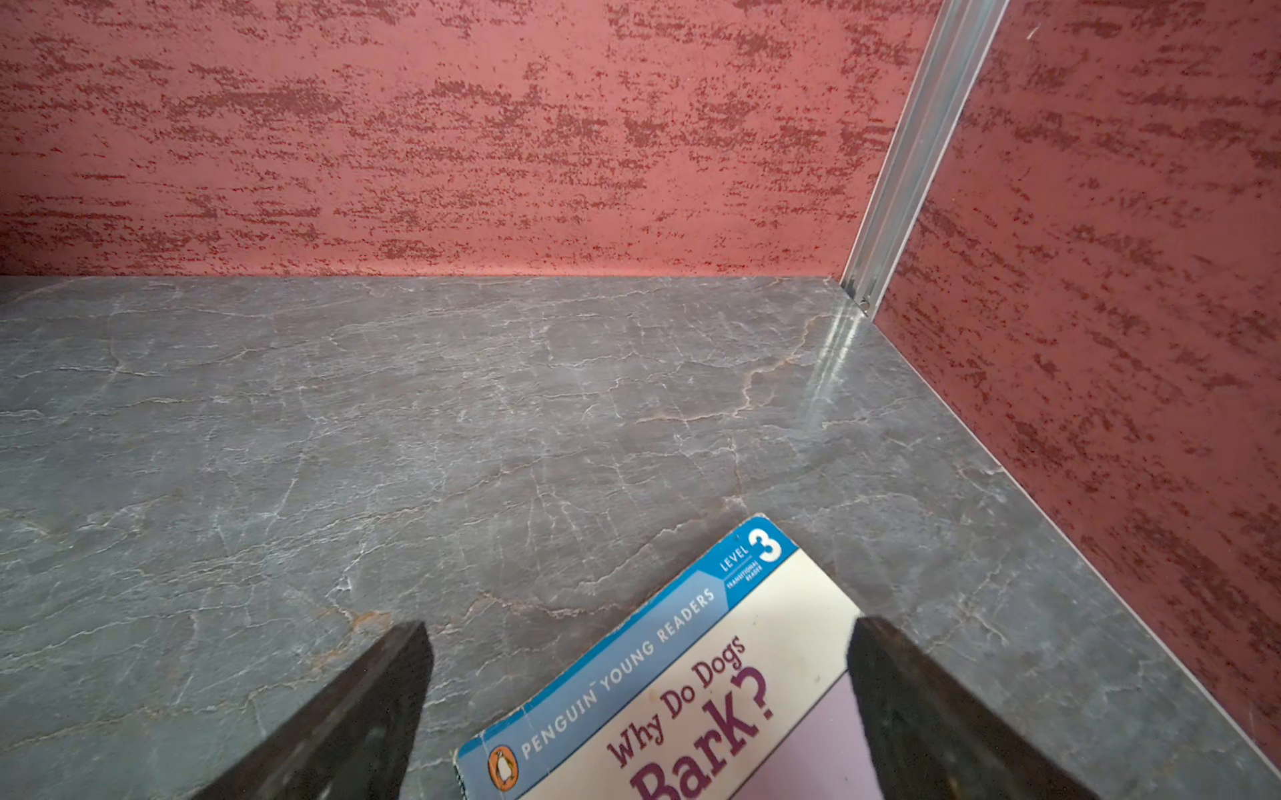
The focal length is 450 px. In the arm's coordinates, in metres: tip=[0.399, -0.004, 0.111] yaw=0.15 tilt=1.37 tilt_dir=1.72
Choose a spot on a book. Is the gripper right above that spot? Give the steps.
Book: at (709, 707)
Where the gripper would land: (625, 782)
Gap right in the picture ≈ 0.030 m
Gap up in the picture ≈ 0.020 m
Picture right, in the arm's axes = (cos(yaw), sin(yaw)) = (cos(0.15), sin(0.15)) = (0.989, 0.149)
Picture up, in the arm's axes = (-sin(yaw), cos(yaw)) = (-0.149, 0.989)
Move = gap right × picture right + gap up × picture up = 0.030 × (0.989, 0.149) + 0.020 × (-0.149, 0.989) = (0.027, 0.024) m
Target = tip + move = (0.399, -0.004) + (0.027, 0.024) = (0.426, 0.020) m
Length of the move = √(0.027² + 0.024²) = 0.036 m
Lined up (within 0.02 m)? 0.036 ≥ 0.02, so no
